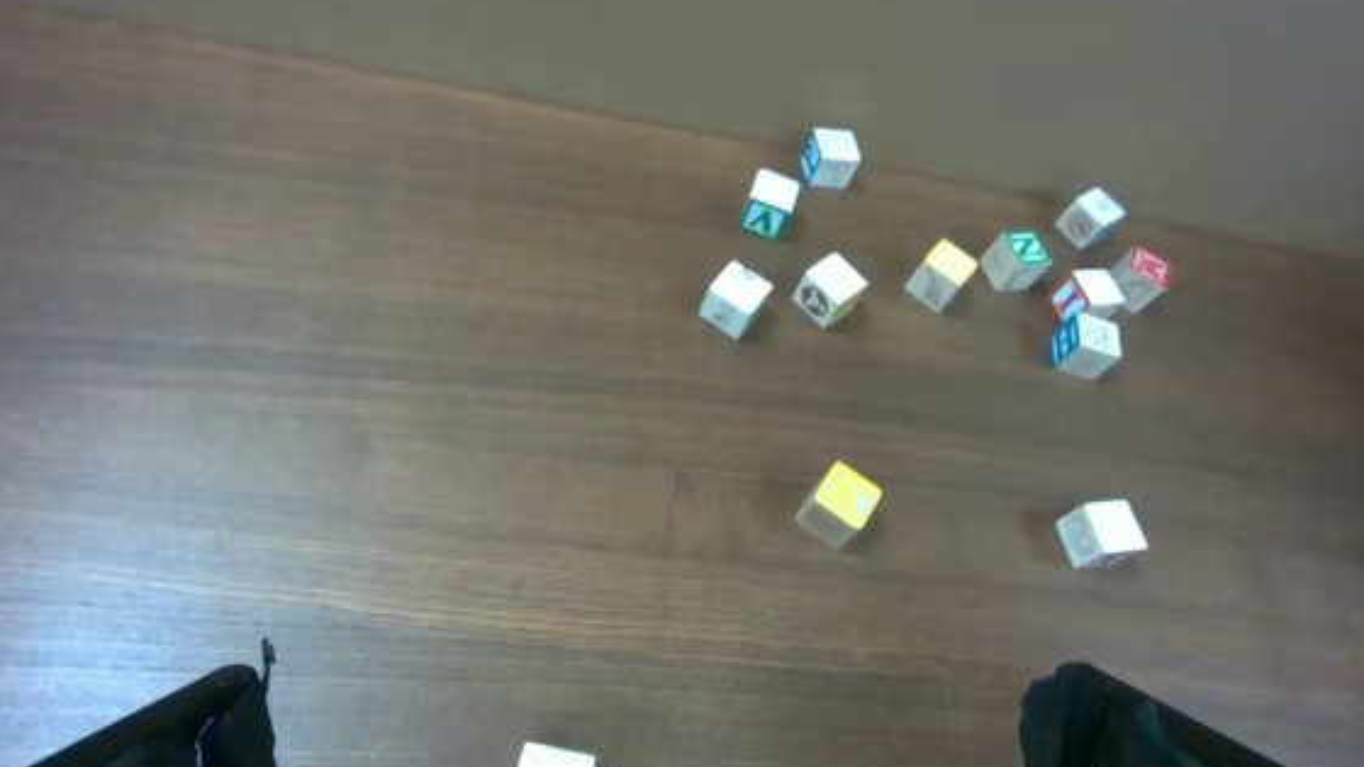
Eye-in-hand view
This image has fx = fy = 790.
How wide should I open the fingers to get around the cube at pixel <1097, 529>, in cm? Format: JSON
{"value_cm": 4}

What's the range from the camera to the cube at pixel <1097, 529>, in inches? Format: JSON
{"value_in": 17}

